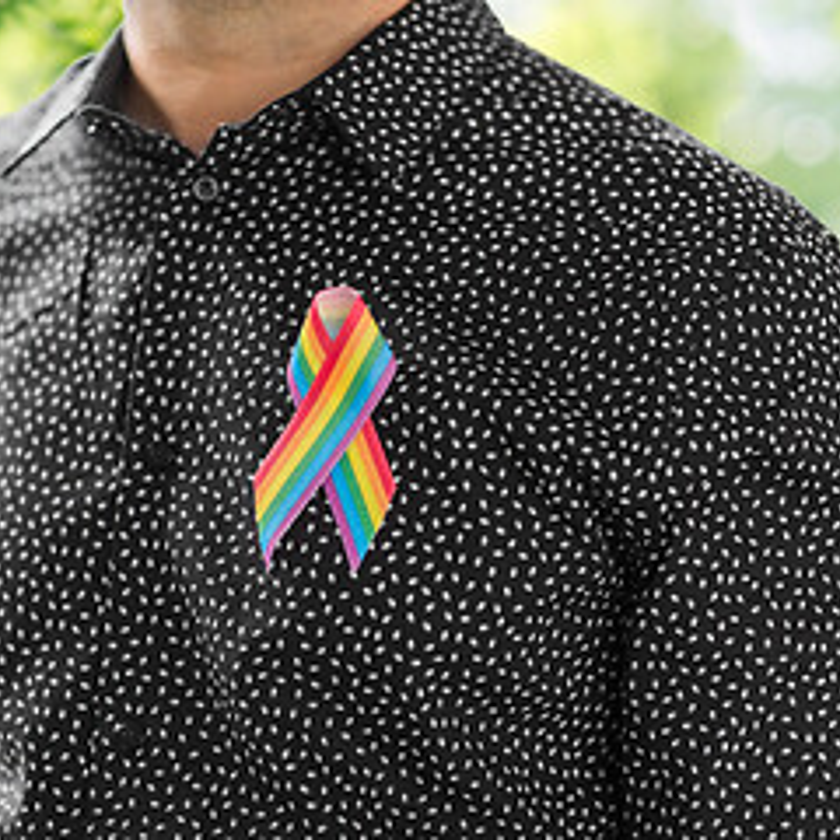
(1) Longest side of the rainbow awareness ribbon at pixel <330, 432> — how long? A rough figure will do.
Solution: I'd guess 4 inches.
